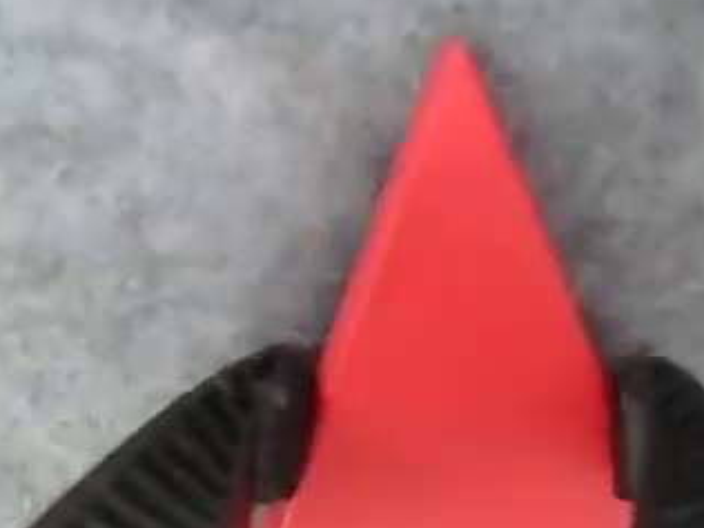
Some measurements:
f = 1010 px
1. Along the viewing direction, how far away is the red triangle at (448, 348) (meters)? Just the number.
0.112
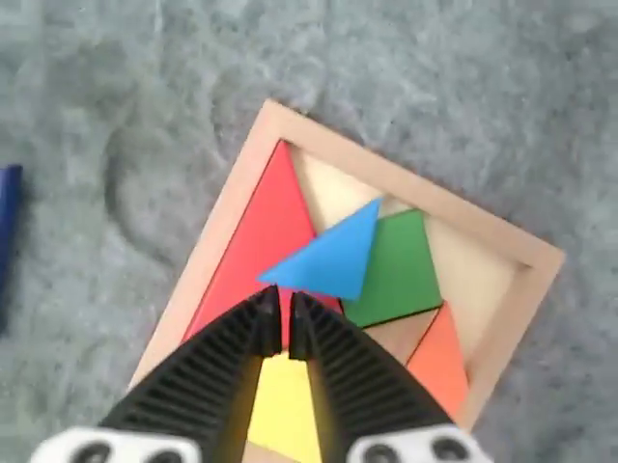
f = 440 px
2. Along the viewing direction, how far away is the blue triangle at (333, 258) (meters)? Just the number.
0.150
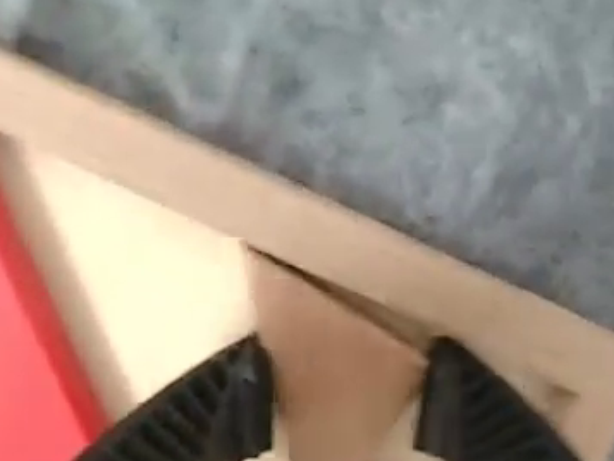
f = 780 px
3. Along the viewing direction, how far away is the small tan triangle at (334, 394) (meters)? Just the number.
0.121
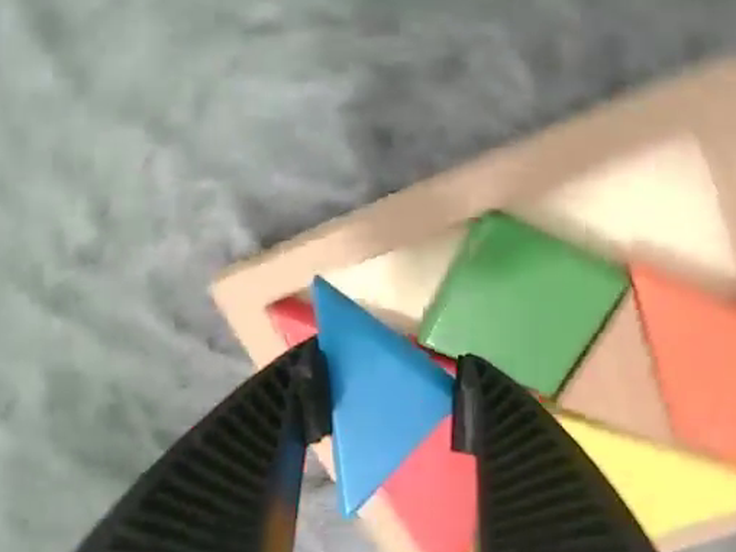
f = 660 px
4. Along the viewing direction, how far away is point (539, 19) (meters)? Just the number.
0.130
